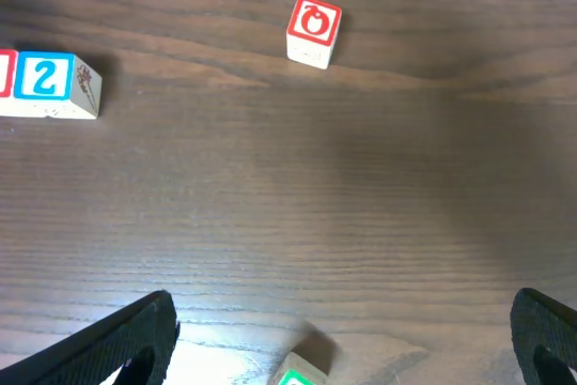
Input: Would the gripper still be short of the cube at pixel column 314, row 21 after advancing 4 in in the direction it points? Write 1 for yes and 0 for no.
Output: 1
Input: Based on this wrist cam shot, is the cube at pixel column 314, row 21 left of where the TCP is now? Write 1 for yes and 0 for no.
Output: 1
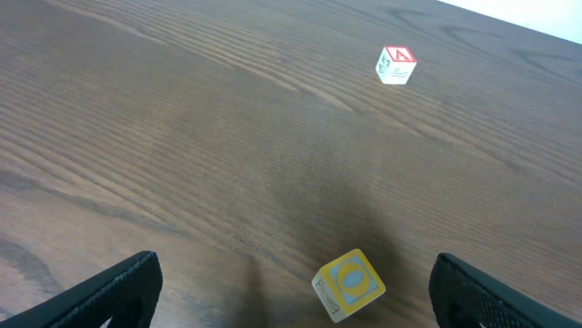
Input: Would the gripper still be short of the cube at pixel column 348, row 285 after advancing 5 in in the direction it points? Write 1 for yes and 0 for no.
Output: 0
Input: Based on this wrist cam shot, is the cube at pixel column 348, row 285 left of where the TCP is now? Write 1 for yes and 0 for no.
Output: 0
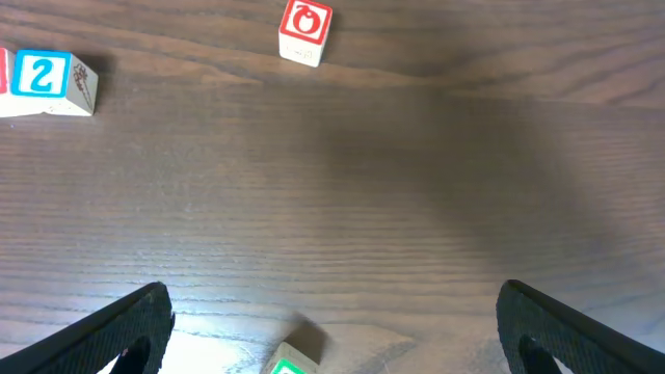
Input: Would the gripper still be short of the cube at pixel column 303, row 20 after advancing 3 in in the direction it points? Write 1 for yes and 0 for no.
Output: 1
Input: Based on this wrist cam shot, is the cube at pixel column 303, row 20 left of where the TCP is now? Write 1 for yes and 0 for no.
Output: 1
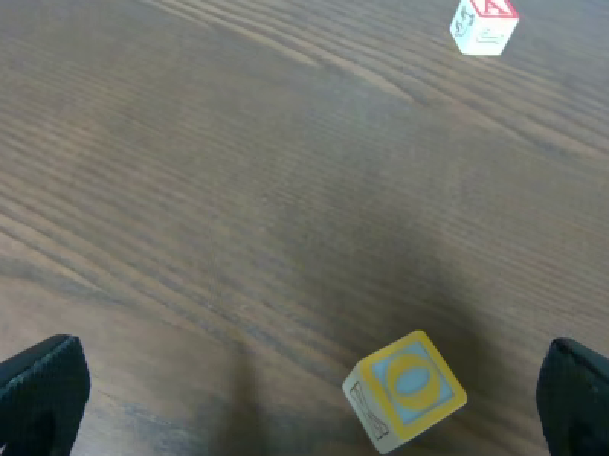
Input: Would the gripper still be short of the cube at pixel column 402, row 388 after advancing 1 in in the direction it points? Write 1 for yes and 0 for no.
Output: 1
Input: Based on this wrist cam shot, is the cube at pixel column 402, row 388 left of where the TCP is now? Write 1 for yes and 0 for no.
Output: 0
